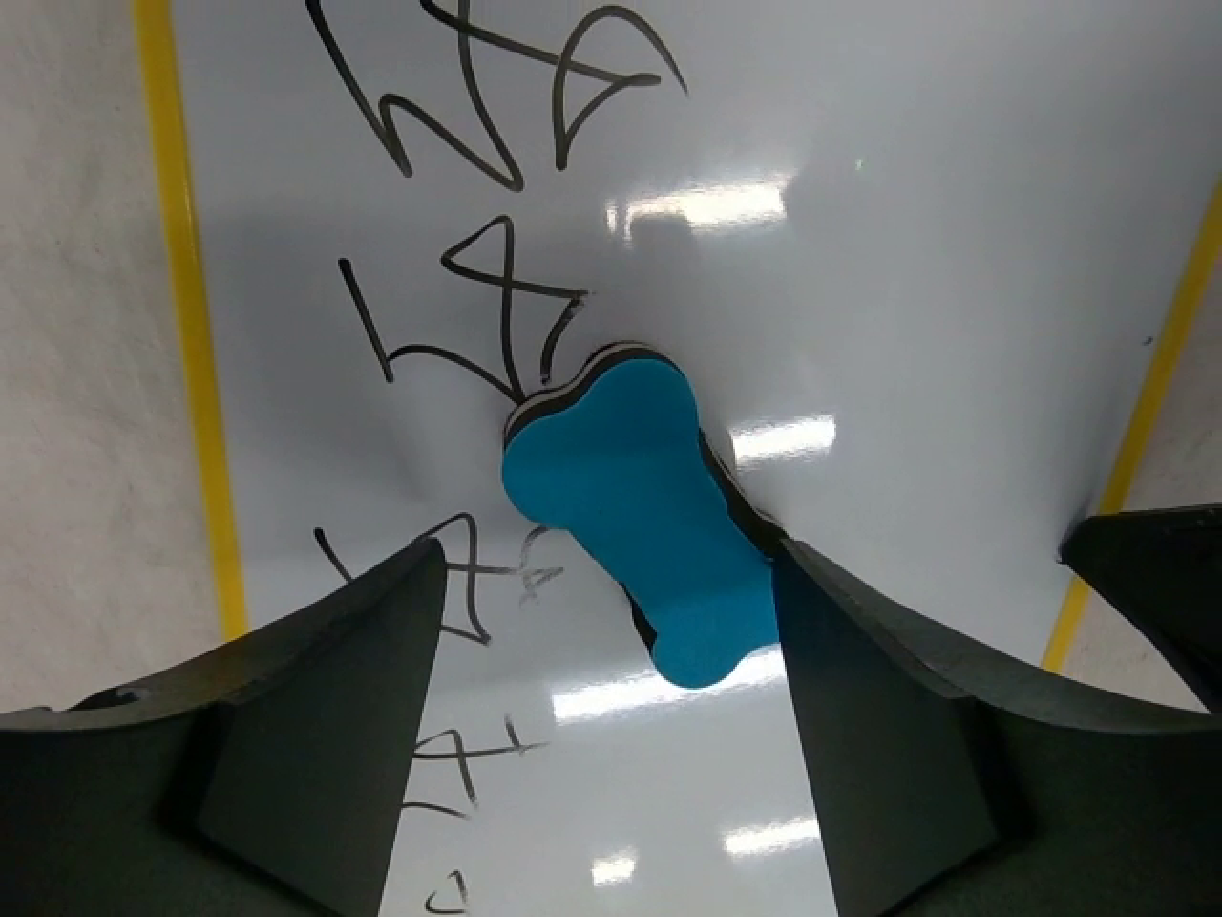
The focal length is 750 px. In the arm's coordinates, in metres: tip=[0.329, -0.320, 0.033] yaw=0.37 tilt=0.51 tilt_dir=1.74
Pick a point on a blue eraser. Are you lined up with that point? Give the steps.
Blue eraser: pixel (608, 463)
Spot straight below the gripper: (607, 556)
Error right in the image ≈ -0.001 m
Error up in the image ≈ 0.023 m
Image right, in the arm's axes = (cos(yaw), sin(yaw)) = (cos(0.37), sin(0.37)) = (0.932, 0.362)
Image up, in the arm's axes = (-sin(yaw), cos(yaw)) = (-0.362, 0.932)
Move = error right × image right + error up × image up = -0.001 × (0.932, 0.362) + 0.023 × (-0.362, 0.932) = (-0.009, 0.021) m
Target = tip + move = (0.329, -0.320) + (-0.009, 0.021) = (0.320, -0.299) m
Length of the move = √((-0.009)² + 0.021²) = 0.023 m
Lined up (within 0.02 m)? 0.023 ≥ 0.02, so no
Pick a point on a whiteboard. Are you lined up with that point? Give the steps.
Whiteboard: pixel (898, 220)
Spot straight below the gripper: (607, 556)
Error right in the image ≈ 0.060 m
Error up in the image ≈ 0.063 m
Image right, in the arm's axes = (cos(yaw), sin(yaw)) = (cos(0.37), sin(0.37)) = (0.932, 0.362)
Image up, in the arm's axes = (-sin(yaw), cos(yaw)) = (-0.362, 0.932)
Move = error right × image right + error up × image up = 0.060 × (0.932, 0.362) + 0.063 × (-0.362, 0.932) = (0.033, 0.080) m
Target = tip + move = (0.329, -0.320) + (0.033, 0.080) = (0.362, -0.240) m
Length of the move = √(0.033² + 0.080²) = 0.087 m
Lined up (within 0.02 m)? 0.087 ≥ 0.02, so no
